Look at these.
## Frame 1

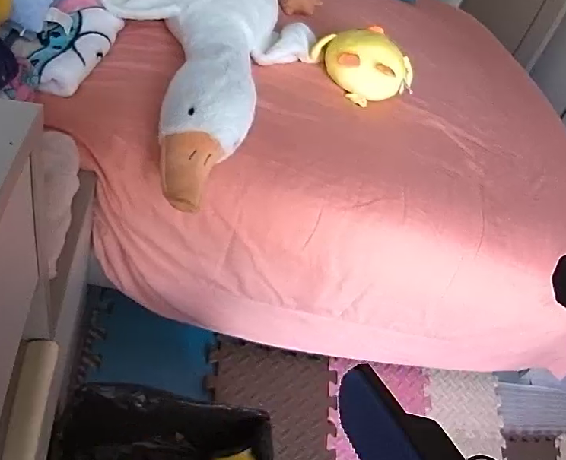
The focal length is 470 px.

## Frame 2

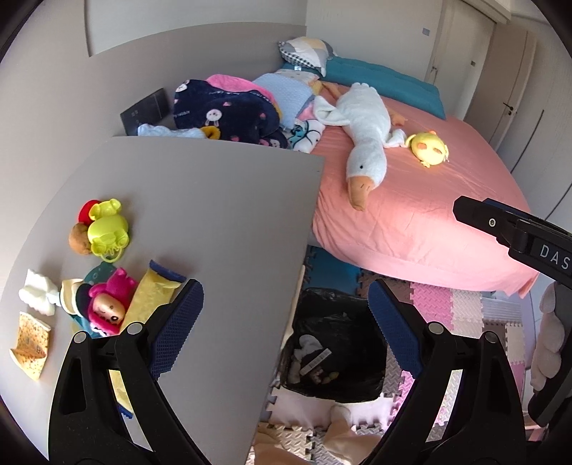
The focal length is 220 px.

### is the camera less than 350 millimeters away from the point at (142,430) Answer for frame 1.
No

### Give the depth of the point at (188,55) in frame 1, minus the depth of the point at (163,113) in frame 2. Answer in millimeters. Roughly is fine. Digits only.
246

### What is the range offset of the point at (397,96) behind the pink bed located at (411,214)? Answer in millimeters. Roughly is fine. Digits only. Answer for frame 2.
649

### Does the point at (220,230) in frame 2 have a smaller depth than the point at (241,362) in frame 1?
Yes

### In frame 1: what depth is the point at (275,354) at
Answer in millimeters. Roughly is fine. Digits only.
1052

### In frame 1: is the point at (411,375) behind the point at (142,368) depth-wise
Yes

